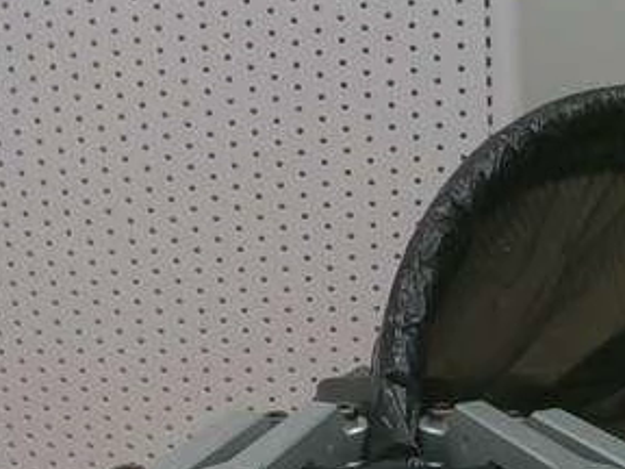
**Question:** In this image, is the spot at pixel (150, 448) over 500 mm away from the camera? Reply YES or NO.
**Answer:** YES

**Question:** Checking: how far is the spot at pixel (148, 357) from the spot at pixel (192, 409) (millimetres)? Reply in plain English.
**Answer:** About 54 mm.

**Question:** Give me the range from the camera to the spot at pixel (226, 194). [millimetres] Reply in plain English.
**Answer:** Roughly 652 mm.

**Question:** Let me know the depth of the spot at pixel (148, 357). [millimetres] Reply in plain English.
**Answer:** I'd estimate 688 mm.

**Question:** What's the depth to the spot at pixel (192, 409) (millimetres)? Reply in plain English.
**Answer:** I'd estimate 691 mm.

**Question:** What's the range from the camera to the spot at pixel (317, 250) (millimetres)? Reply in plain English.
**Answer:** I'd say 649 mm.

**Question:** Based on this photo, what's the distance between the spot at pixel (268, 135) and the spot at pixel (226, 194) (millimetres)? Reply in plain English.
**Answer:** roughly 55 mm

